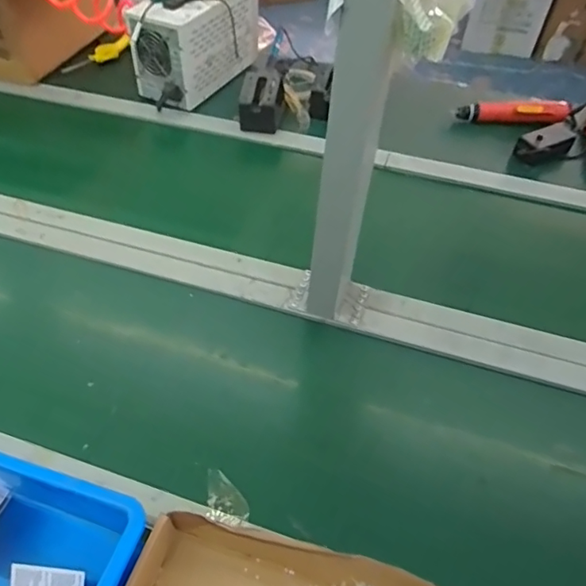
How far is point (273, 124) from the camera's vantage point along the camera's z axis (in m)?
0.99

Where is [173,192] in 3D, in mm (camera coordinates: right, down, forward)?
(-251, -197, 1090)

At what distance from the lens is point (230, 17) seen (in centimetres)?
104.6

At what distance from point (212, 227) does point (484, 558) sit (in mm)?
815

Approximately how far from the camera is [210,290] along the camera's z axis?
2.396 feet

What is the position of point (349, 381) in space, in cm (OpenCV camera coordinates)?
(7.6, 12.4, 68.5)

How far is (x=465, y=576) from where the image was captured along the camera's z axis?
51.1 centimetres

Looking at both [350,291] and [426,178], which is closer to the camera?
[350,291]

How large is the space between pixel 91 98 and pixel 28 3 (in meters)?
0.17

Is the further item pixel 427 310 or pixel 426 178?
pixel 426 178

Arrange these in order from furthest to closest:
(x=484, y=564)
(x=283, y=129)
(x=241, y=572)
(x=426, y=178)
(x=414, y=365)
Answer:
(x=283, y=129), (x=426, y=178), (x=414, y=365), (x=484, y=564), (x=241, y=572)

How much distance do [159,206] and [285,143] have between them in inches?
12.03

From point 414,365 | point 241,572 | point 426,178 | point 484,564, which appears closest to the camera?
point 241,572

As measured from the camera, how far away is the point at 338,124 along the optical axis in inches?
19.77

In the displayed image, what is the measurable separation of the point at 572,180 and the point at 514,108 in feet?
0.56

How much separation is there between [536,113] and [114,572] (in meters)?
1.02

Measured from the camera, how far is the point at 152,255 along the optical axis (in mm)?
771

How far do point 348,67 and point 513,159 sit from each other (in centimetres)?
59.9

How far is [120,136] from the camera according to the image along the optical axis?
3.545ft

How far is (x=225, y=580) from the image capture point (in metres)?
0.45

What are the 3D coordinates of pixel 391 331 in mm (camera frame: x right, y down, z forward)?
(130, 57, 690)

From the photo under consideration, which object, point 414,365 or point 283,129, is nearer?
point 414,365

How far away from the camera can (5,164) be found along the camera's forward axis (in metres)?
1.12
